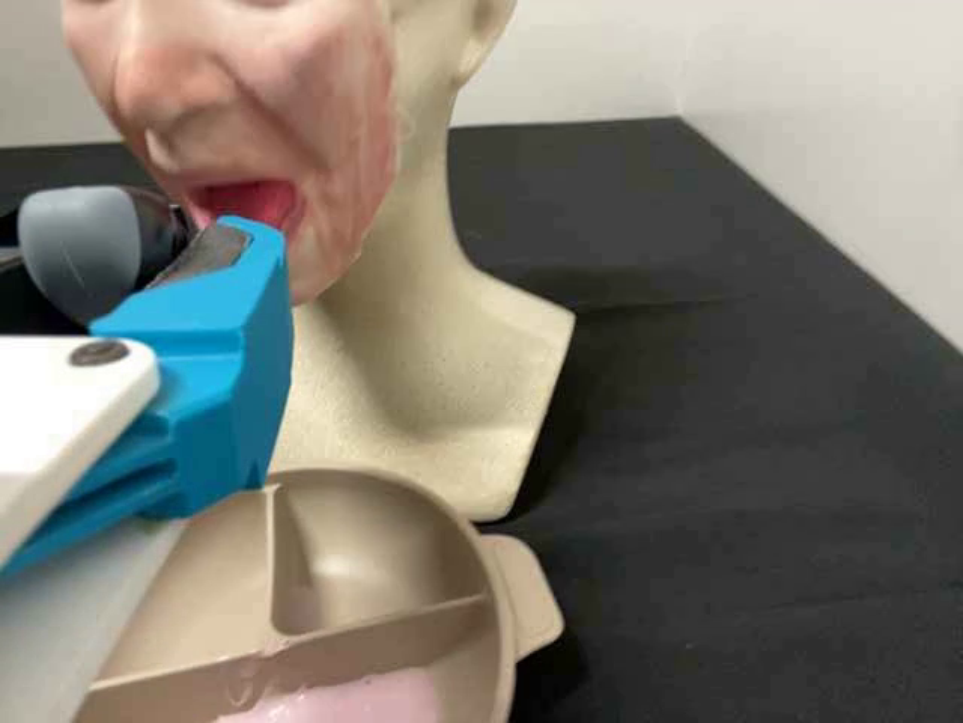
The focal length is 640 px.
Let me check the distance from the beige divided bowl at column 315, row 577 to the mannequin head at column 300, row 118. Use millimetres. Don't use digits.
One hundred ninety-six millimetres.
